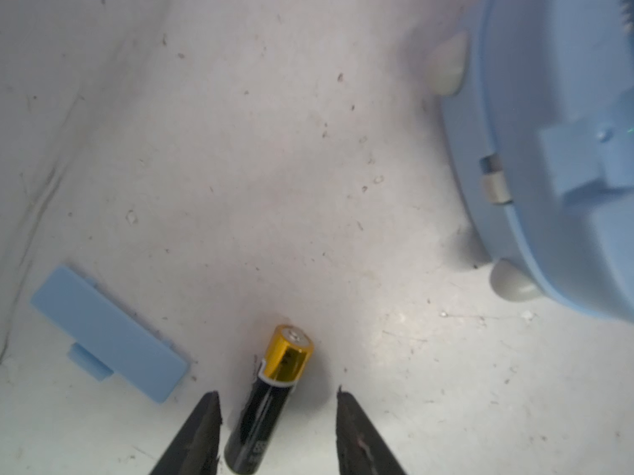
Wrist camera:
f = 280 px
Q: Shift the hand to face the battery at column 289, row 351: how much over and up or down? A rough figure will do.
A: Right by 0 cm; up by 2 cm
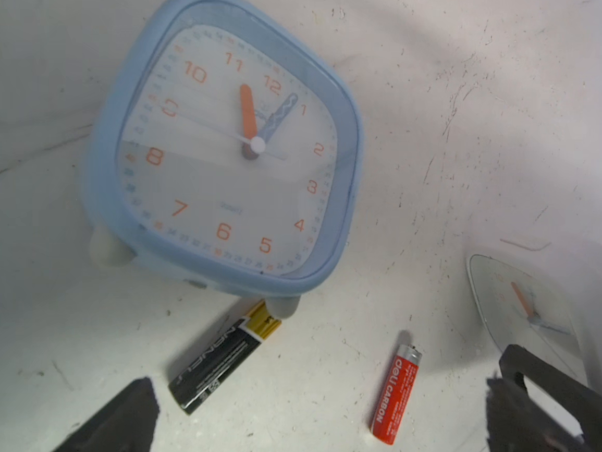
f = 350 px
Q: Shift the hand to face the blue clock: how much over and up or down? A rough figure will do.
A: Left by 4 cm; up by 4 cm
